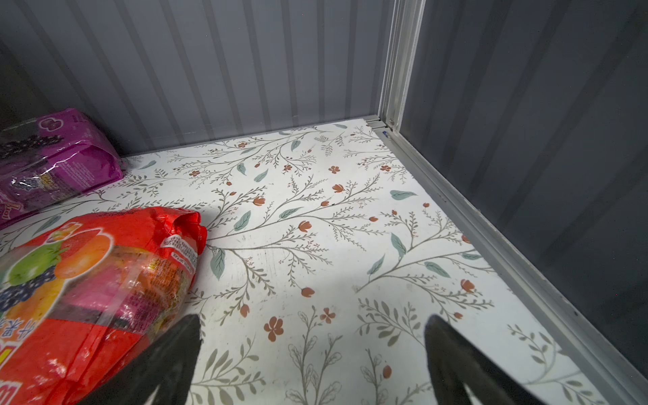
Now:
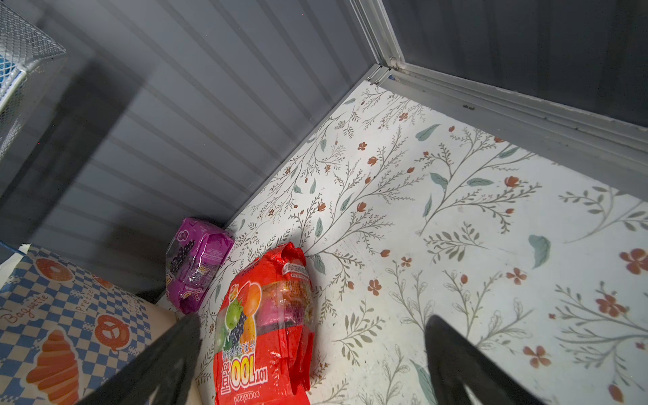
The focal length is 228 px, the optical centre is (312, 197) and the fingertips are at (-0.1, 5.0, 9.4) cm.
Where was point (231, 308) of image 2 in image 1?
[40, 252]
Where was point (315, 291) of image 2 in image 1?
[191, 295]
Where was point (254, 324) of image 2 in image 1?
[57, 296]
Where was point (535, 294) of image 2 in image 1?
out of view
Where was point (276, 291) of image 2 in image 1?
[134, 263]
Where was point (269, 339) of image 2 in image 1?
[66, 333]
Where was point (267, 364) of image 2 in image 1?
[26, 379]
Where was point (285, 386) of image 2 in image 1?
out of view
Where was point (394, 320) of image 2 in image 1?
[278, 388]
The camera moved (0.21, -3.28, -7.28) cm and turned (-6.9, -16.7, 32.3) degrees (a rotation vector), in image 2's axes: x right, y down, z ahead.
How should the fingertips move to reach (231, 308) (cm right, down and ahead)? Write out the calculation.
In image 1: (40, 252)
Lens distortion: small, but non-square pixels can throw off triangulation
Estimated depth: about 30.6 cm
Right of the camera: about -10.8 cm
Down from the camera: about 14.0 cm
Offset = (right, down, depth) - fingertips = (-10.8, 14.0, 30.6) - (-0.1, 5.0, 9.4) = (-10.7, 9.0, 21.2) cm
Between the fingers? no
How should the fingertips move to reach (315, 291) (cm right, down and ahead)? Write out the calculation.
In image 1: (191, 295)
Lens distortion: small
Corrected for the turn = (191, 295) rotated by (6.9, 16.7, -32.3) degrees = (321, 286)
Parallax in x = 321 - 315 = 6 px, too small to triangulate
Estimated depth: about 31.4 cm
Right of the camera: about 0.4 cm
Down from the camera: about 12.2 cm
Offset = (right, down, depth) - fingertips = (0.4, 12.2, 31.4) - (-0.1, 5.0, 9.4) = (0.5, 7.2, 22.0) cm
Between the fingers? no
